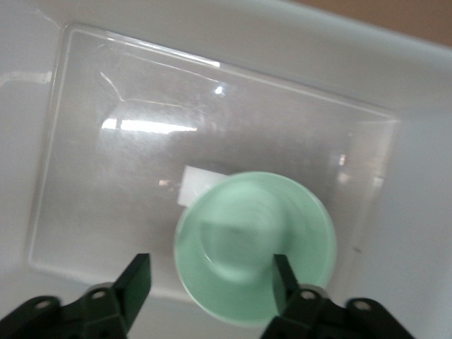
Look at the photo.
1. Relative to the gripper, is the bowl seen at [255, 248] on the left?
no
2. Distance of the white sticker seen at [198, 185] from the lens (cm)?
Depth: 24.8 cm.
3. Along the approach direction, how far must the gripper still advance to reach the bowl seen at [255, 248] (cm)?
About 9.1 cm, forward only.
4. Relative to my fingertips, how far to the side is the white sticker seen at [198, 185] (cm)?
Close to 1.7 cm to the left.
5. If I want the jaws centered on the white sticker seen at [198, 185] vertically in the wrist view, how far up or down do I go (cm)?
Just 4.3 cm up.
